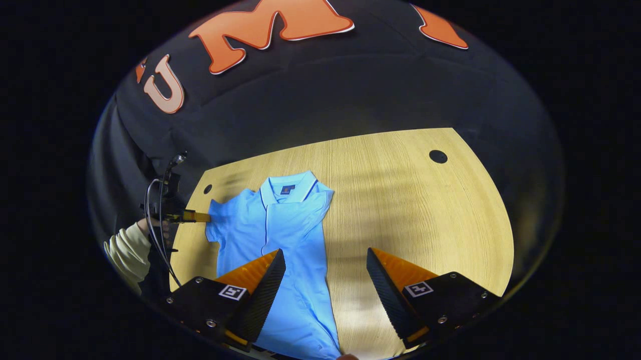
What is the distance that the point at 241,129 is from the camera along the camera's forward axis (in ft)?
1.512

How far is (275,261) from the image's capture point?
116 mm

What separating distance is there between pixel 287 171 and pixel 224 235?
0.300 m

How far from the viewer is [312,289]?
234 mm

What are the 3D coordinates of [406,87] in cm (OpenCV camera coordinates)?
(22.2, -28.8, 30.5)

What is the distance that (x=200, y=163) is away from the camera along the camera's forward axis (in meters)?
0.581

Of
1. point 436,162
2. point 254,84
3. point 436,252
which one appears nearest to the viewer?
point 436,252

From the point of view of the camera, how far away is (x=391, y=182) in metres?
0.360

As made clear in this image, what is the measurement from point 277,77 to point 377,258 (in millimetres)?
441

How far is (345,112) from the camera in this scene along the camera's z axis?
16.25 inches

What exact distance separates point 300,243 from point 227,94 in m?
0.481

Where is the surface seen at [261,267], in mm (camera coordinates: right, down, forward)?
(-48, 74, 104)

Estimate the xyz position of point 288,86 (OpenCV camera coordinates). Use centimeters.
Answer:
(-8.5, -28.1, 33.1)

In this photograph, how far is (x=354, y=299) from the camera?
21.0 centimetres

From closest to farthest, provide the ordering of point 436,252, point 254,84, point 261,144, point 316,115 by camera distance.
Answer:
1. point 436,252
2. point 254,84
3. point 316,115
4. point 261,144

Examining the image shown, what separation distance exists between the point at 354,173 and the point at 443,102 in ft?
1.266

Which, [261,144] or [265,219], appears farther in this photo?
[261,144]

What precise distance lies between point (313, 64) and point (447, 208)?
1.555 ft

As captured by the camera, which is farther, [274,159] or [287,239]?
[274,159]

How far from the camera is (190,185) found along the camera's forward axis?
0.626 meters

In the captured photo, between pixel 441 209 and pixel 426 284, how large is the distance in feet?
0.947

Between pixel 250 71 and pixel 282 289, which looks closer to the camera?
pixel 282 289

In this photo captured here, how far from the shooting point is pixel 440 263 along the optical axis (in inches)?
7.90
